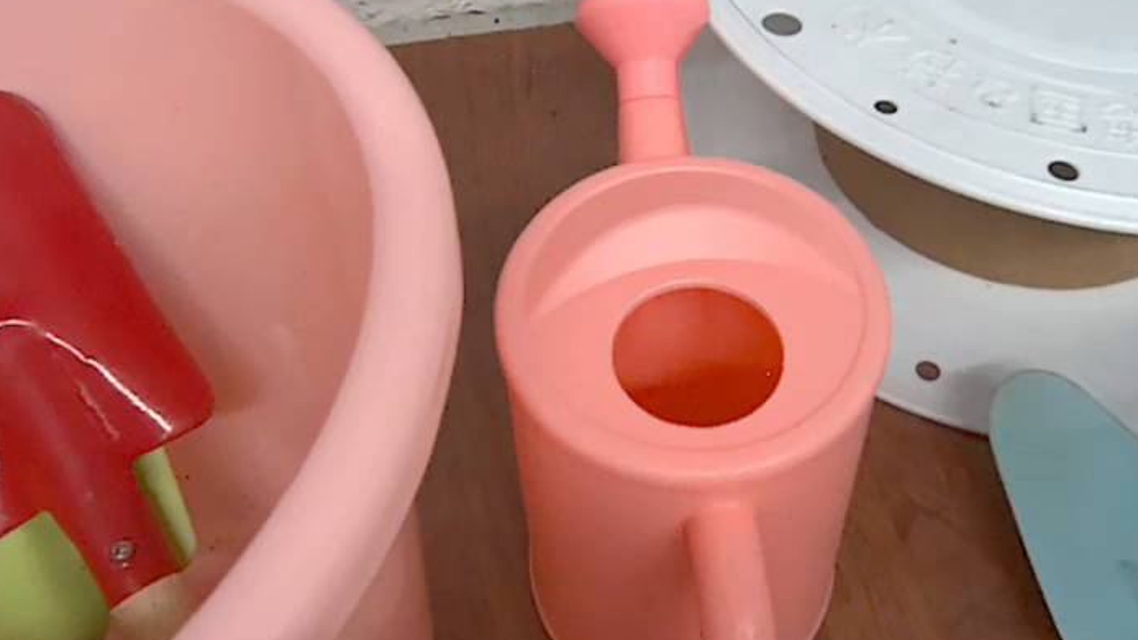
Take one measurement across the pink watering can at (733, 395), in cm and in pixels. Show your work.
Real size ≈ 8.5 cm
Opposite edges: (497, 339), (867, 428)
Apparent size = √((867 - 497)² + (428 - 339)²) = 381 px
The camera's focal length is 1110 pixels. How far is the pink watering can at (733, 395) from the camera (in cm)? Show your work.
Depth = focal length · real size / apparent size = 1110 · 8.5 / 381 = 24.8 cm
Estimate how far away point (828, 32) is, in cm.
35.6
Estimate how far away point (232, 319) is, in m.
0.283
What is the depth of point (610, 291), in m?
0.264
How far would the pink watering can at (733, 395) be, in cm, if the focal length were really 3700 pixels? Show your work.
Depth = focal length · real size / apparent size = 3700 · 8.5 / 381 = 82.5 cm
